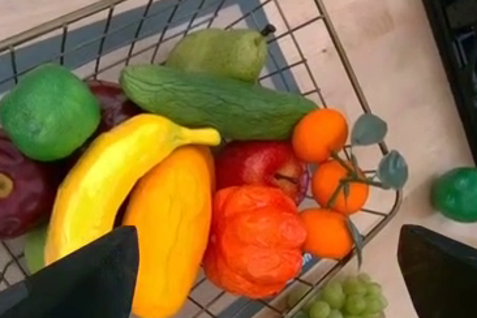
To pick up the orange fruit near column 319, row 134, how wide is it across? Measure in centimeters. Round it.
roughly 4 centimetres
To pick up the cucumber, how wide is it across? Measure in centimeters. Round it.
roughly 4 centimetres
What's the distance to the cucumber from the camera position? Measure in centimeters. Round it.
roughly 30 centimetres
